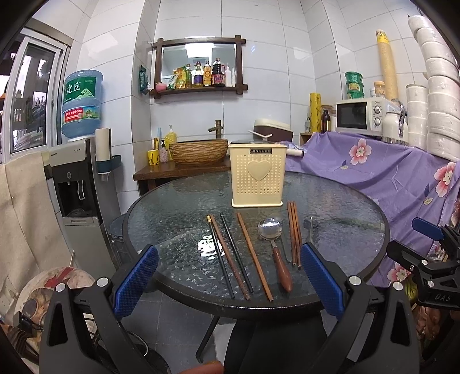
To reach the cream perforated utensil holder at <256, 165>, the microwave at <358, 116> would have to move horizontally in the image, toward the left.
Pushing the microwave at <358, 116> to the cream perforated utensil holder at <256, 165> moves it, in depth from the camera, closer
